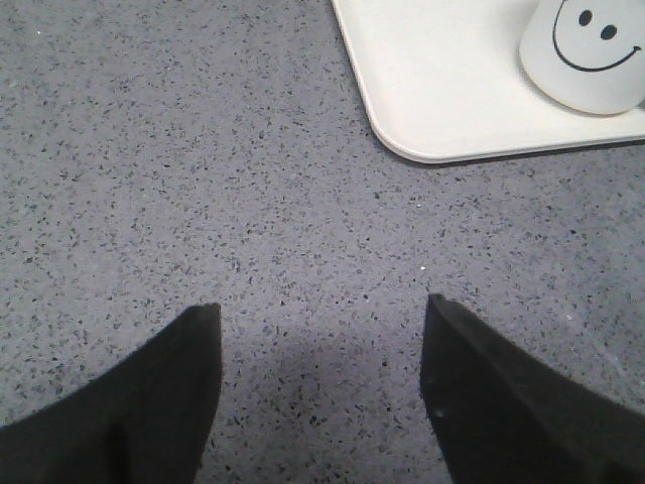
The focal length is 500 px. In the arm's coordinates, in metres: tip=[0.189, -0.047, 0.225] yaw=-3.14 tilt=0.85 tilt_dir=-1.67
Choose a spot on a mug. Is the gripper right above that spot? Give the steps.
Mug: at (590, 55)
Spot straight below the gripper: (281, 419)
Gap right in the image ≈ 0.158 m
Gap up in the image ≈ 0.192 m
Image right, in the arm's axes = (cos(yaw), sin(yaw)) = (cos(-3.14), sin(-3.14)) = (-1.000, -0.002)
Image up, in the arm's axes = (-sin(yaw), cos(yaw)) = (0.002, -1.000)
Move = gap right × image right + gap up × image up = 0.158 × (-1.000, -0.002) + 0.192 × (0.002, -1.000) = (-0.158, -0.192) m
Target = tip + move = (0.189, -0.047) + (-0.158, -0.192) = (0.031, -0.239) m
Length of the move = √((-0.158)² + (-0.192)²) = 0.249 m
Lined up (within 0.02 m)? 0.249 ≥ 0.02, so no
